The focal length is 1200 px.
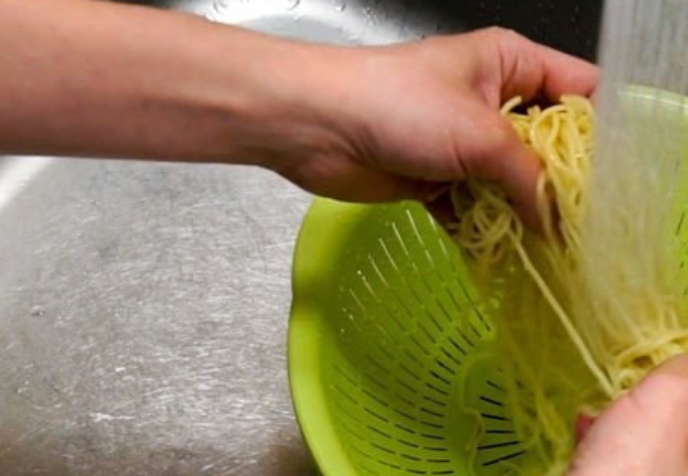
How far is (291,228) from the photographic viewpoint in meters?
1.19

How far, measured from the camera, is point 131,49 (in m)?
0.81

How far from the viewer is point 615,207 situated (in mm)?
823

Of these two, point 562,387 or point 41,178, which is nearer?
point 562,387

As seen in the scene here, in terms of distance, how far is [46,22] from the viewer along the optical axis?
79 centimetres

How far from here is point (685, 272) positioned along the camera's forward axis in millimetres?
989

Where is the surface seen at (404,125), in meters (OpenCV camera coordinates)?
(0.04, -0.08, 0.81)

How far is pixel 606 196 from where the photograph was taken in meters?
0.82

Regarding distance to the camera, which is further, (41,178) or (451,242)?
(41,178)

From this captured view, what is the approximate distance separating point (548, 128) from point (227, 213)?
433 mm

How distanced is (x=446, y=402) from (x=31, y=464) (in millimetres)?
373

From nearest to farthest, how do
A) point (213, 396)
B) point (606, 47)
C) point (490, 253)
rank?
point (606, 47)
point (490, 253)
point (213, 396)

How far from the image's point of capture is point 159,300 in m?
1.16

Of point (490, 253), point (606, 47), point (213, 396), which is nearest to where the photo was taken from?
point (606, 47)

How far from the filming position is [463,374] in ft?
3.33

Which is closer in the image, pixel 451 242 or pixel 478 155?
pixel 478 155

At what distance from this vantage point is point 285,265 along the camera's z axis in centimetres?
117

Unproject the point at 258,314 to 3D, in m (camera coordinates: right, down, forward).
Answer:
(-0.08, 0.07, 1.15)

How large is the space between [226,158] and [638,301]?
12.5 inches

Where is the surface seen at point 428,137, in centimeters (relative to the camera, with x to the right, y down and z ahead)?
(6, -7, 81)

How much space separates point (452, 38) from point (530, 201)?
0.13 meters

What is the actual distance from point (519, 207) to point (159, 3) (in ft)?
1.90

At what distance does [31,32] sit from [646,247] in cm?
44
